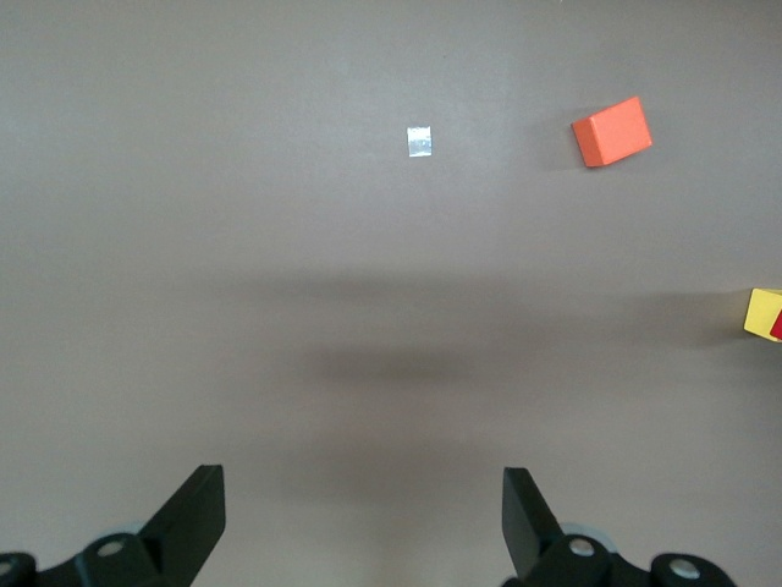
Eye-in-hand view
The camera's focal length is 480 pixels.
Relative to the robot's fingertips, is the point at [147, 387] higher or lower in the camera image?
higher
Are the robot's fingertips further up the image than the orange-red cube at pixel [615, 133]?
no
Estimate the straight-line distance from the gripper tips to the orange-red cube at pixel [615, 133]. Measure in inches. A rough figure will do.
17 in
